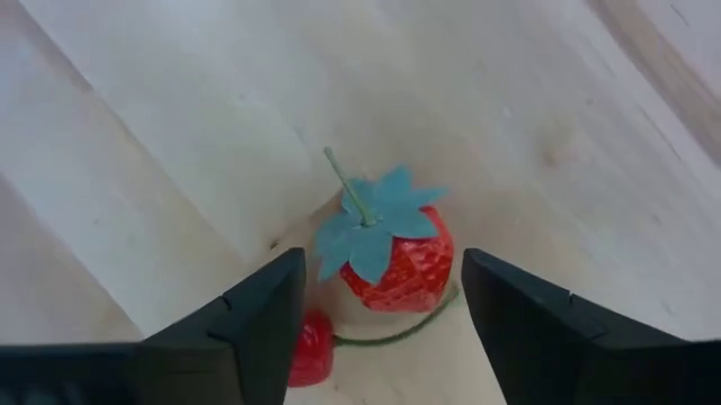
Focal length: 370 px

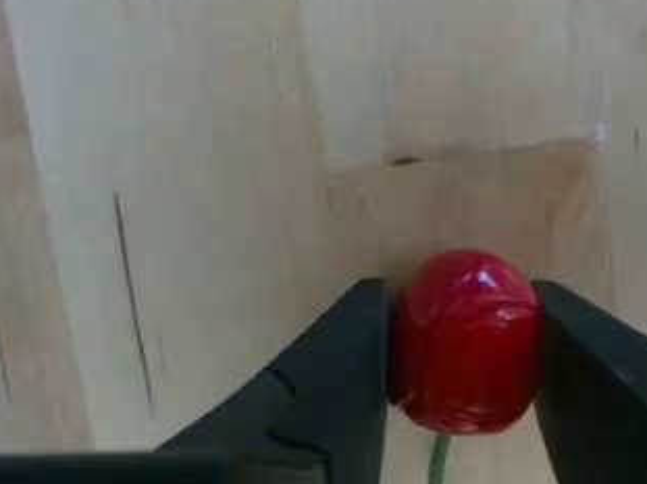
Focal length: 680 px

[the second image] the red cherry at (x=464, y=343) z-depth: 0.092 m
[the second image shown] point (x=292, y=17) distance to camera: 0.109 m
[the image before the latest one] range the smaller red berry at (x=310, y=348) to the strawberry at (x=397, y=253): 0.040 m
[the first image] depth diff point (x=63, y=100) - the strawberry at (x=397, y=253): 0.032 m
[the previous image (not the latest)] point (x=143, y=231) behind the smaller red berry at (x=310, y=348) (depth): 0.023 m
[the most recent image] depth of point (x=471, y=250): 0.103 m
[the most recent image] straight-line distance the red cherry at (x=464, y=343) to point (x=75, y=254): 0.069 m
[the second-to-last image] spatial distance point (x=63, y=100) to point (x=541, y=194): 0.168 m
